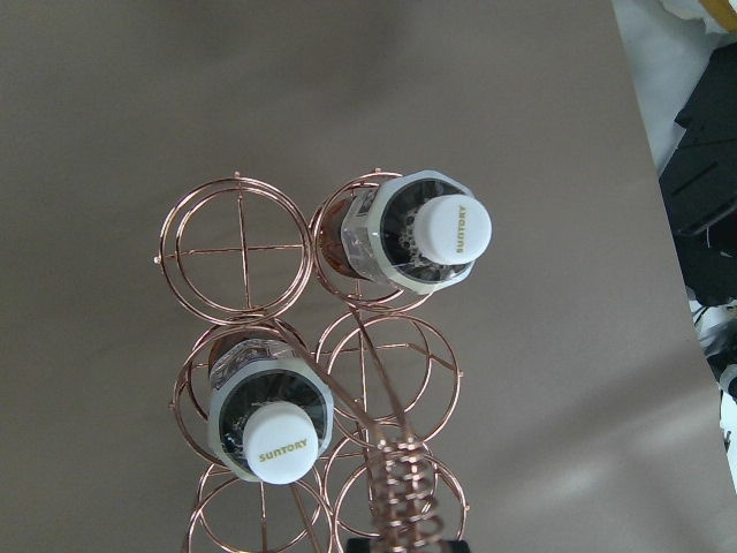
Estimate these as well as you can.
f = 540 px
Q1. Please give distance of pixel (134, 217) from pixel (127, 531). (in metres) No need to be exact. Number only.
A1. 0.29

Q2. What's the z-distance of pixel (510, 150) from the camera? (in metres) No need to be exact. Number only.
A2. 0.51

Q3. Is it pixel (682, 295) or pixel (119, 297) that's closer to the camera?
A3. pixel (119, 297)

